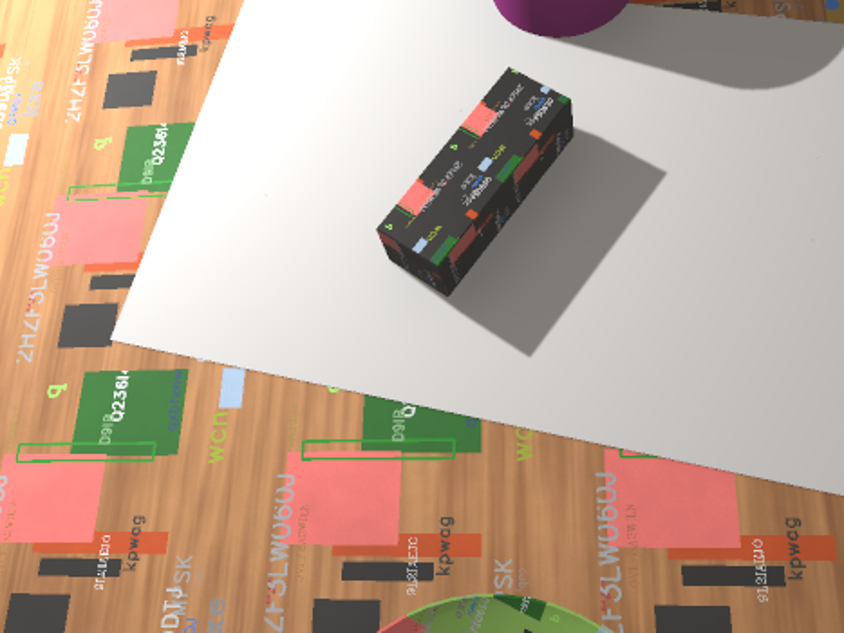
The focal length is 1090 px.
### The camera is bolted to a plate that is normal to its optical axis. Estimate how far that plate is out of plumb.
approximately 66 degrees

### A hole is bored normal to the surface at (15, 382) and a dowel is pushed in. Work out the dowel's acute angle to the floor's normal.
approximately 0 degrees

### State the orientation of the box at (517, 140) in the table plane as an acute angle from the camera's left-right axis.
approximately 52 degrees

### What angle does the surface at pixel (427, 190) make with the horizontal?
approximately 0 degrees

